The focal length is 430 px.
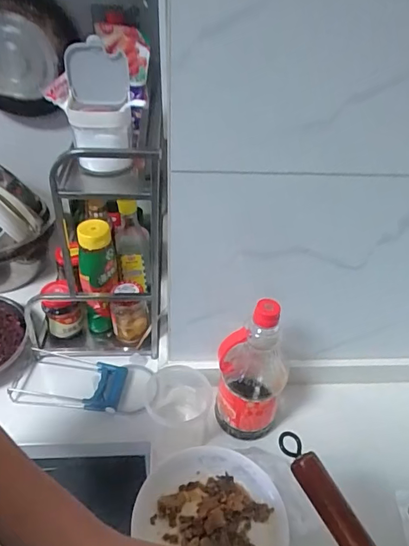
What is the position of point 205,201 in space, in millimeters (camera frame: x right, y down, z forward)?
(1, -92, 552)

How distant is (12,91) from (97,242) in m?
0.40

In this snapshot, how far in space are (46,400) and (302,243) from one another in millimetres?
498

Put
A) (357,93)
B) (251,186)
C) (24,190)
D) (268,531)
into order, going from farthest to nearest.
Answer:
(24,190), (268,531), (251,186), (357,93)

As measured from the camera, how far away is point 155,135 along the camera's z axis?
56.1 cm

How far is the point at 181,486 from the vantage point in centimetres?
61.8

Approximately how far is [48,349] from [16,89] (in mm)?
513

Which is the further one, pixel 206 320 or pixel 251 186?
pixel 206 320

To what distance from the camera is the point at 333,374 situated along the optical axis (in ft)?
2.53

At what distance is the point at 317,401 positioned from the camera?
2.411 ft

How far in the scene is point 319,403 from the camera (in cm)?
73.1

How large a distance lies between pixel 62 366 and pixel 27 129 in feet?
1.72

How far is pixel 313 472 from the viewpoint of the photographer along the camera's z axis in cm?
45.6

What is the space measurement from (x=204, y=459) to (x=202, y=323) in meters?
0.20

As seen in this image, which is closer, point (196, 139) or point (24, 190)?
point (196, 139)

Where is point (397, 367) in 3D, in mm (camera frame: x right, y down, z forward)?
(346, 170, 768)

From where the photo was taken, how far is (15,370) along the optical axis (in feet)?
2.44

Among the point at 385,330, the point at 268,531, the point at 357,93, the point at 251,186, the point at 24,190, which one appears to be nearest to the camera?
the point at 357,93

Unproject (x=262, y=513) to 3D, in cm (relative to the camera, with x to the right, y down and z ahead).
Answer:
(8.1, 33.4, 59.4)

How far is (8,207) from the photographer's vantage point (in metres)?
0.84

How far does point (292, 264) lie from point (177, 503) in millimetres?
373

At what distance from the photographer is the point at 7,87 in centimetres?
85.3

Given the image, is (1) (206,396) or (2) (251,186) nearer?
(2) (251,186)
